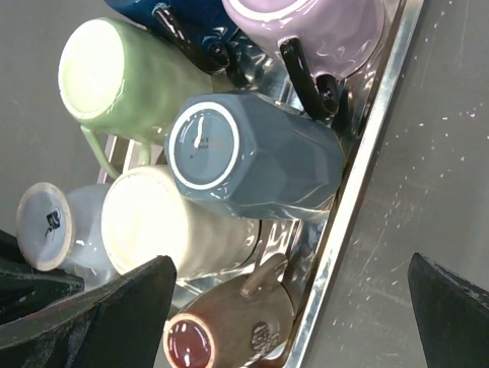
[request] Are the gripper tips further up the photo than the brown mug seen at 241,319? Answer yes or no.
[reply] Yes.
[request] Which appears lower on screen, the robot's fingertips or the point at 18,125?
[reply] The robot's fingertips are lower in the frame.
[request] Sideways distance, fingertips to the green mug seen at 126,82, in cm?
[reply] 11.7 cm left.
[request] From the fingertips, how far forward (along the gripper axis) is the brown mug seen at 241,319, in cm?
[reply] Around 3.5 cm to go.
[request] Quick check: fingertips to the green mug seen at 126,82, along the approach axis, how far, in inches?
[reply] That'd be 6.4 in.
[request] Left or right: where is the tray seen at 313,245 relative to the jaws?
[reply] It's right for the tray seen at 313,245.
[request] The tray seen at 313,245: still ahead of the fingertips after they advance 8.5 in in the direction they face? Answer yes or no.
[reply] No
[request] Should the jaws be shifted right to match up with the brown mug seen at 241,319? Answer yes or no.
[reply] No
